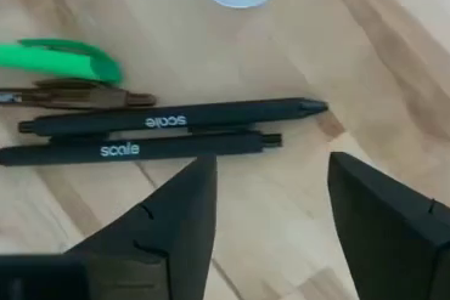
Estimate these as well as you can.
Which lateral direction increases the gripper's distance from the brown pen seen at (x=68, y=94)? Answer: Right
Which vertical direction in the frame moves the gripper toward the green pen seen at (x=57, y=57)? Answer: Up
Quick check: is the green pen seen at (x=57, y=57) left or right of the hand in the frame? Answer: Left
